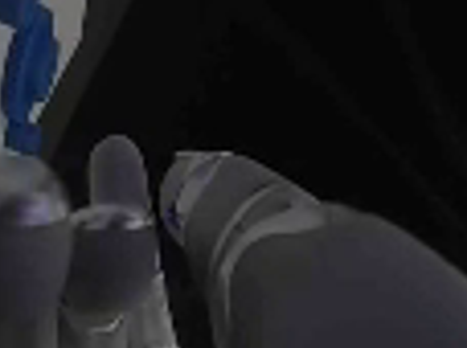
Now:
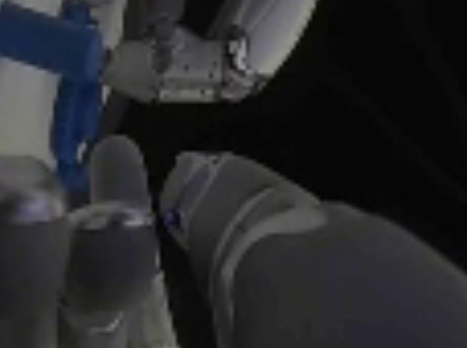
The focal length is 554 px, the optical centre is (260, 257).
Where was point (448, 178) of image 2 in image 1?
[417, 173]
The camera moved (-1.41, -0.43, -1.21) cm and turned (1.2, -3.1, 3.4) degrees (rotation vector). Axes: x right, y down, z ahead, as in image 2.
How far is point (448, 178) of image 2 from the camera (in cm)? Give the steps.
Match in image 1: (417, 173)
Lens distortion: too large to triangulate
Depth: about 102.4 cm
